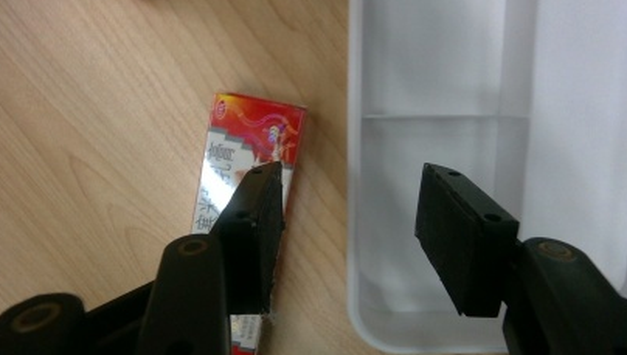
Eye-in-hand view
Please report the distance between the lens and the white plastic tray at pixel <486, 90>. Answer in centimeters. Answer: 16.7
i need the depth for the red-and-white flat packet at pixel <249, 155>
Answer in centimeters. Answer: 14.8
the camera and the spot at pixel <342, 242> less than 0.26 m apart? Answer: Yep.
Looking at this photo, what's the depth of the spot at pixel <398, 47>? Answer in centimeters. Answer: 16.4
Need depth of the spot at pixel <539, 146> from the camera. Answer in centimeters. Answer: 17.1
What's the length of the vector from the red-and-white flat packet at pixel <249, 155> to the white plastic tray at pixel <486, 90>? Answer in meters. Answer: 0.122
